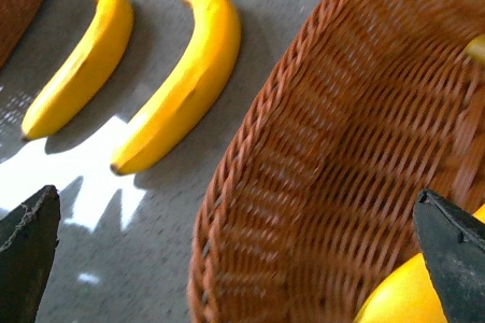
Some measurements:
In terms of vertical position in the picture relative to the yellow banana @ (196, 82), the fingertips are further down.
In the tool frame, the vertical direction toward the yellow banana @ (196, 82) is down.
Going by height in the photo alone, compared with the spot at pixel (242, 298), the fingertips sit higher.
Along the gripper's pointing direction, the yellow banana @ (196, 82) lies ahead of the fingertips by 20.4 centimetres.
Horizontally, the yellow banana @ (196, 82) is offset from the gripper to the left.
